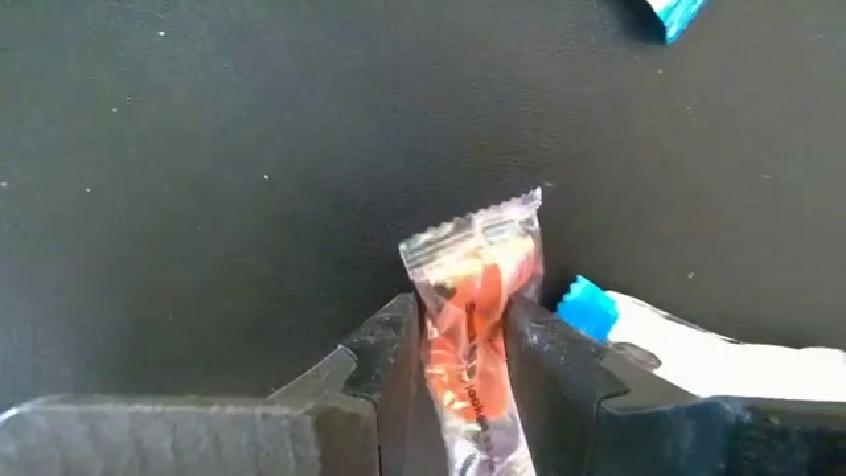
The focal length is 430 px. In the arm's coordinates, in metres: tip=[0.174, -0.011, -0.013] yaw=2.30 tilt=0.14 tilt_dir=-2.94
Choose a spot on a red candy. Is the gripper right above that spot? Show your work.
Red candy: pixel (472, 311)
Spot straight below the gripper: (465, 315)
Error right in the image ≈ 0.000 m
Error up in the image ≈ 0.005 m
Image right, in the arm's axes = (cos(yaw), sin(yaw)) = (cos(2.30), sin(2.30)) = (-0.666, 0.746)
Image up, in the arm's axes = (-sin(yaw), cos(yaw)) = (-0.746, -0.666)
Move = error right × image right + error up × image up = 0.000 × (-0.666, 0.746) + 0.005 × (-0.746, -0.666) = (-0.004, -0.003) m
Goal = tip + move = (0.174, -0.011) + (-0.004, -0.003) = (0.170, -0.014) m
Distance to move = √((-0.004)² + (-0.003)²) = 0.005 m
Lined up (within 0.02 m)? 0.005 < 0.02, so yes
